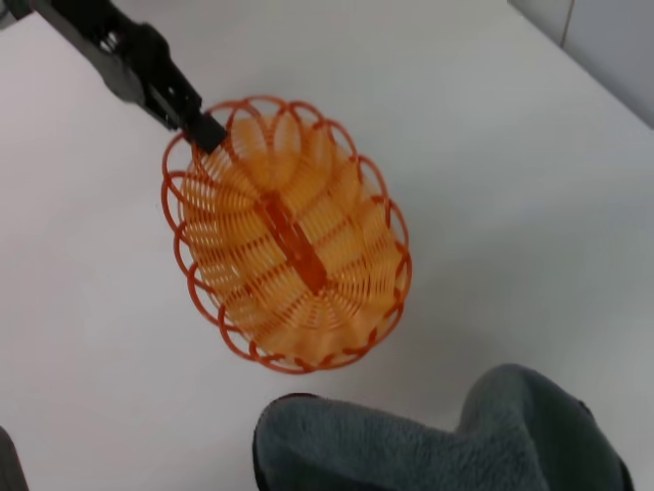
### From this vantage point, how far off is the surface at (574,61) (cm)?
The camera is 53.0 centimetres from the surface at (574,61).

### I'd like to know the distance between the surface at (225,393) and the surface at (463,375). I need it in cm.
Somewhere around 18.1 centimetres.

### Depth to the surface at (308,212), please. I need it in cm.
About 41.2 centimetres.

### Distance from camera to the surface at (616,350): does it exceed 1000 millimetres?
no

